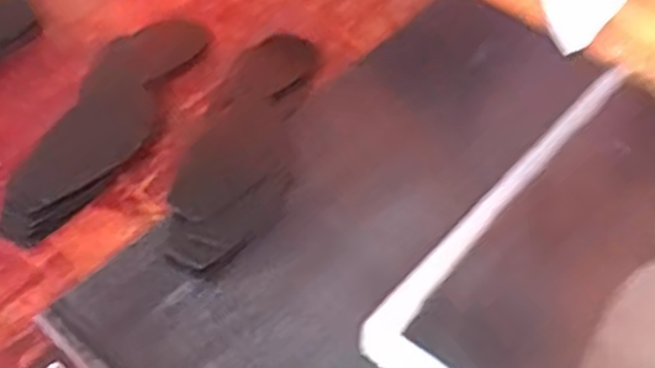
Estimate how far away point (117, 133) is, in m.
0.60
